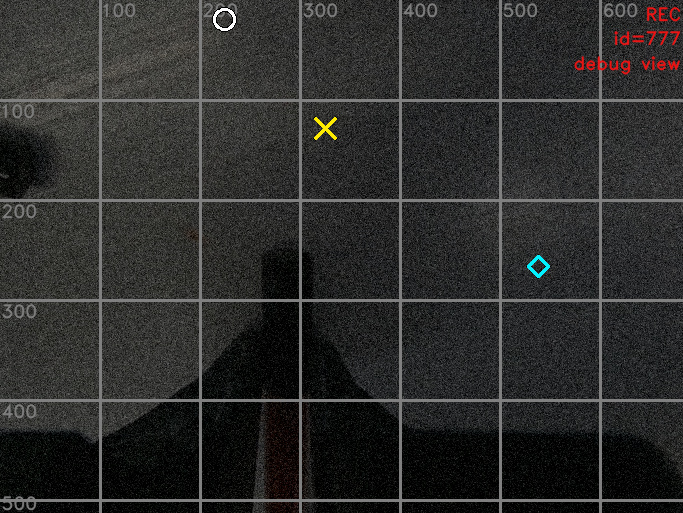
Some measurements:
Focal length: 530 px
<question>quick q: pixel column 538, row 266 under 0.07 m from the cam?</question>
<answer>no</answer>
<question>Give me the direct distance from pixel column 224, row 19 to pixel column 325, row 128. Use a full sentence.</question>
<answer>A string stretched from pixel column 224, row 19 to pixel column 325, row 128 would measure 0.033 m.</answer>
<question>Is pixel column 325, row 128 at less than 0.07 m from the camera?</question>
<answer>no</answer>
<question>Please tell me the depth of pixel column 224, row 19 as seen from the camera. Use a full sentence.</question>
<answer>The image puts pixel column 224, row 19 at a depth of 0.121 m.</answer>
